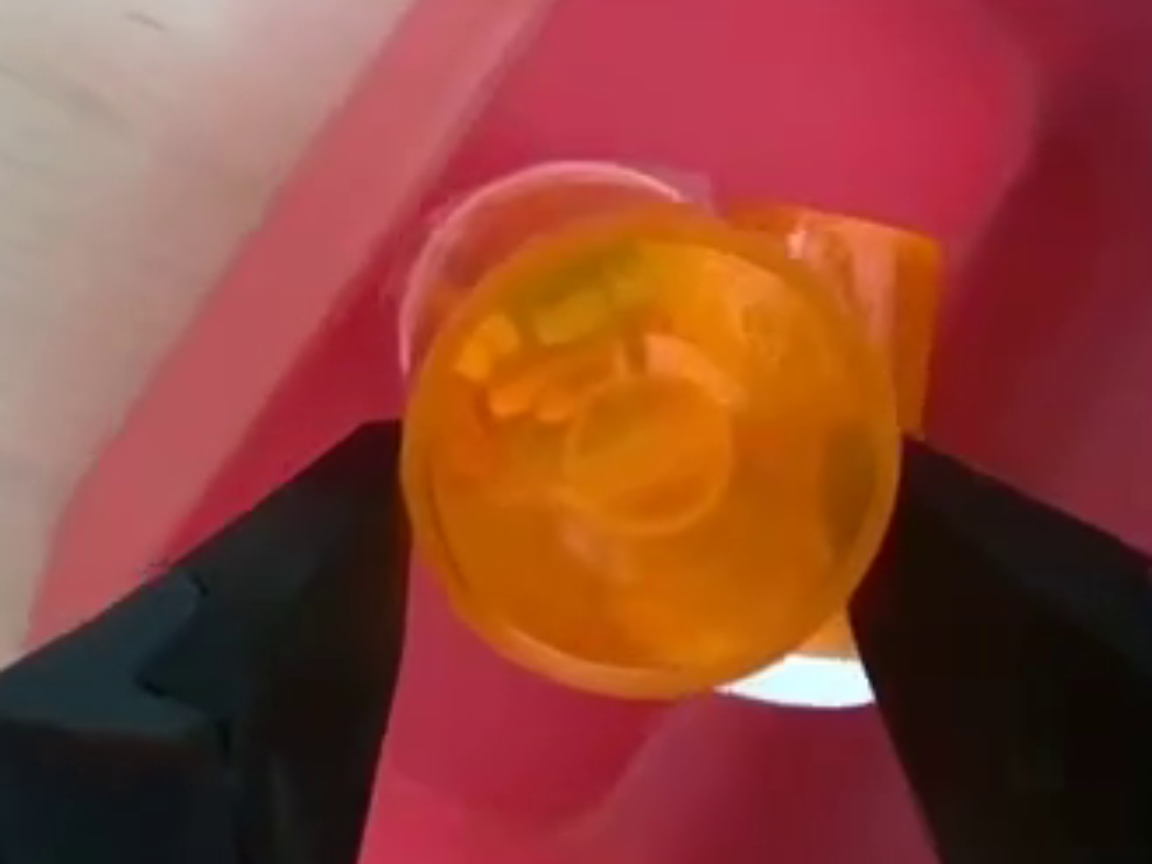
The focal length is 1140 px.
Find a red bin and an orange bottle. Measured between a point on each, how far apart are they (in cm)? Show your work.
Red bin: pixel (1139, 89), depth ≈ 19.7 cm
Orange bottle: pixel (649, 449), depth ≈ 8.5 cm
Offset across the image ≈ 11.2 cm
Depth offset = 19.7 - 8.5 = 11.2 cm
Total distance = √(offset across the image² + depth offset²) = √(11.2² + 11.2²) = 15.8 cm
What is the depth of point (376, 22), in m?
0.165
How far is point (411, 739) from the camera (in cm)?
18.5
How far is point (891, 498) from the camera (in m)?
0.085
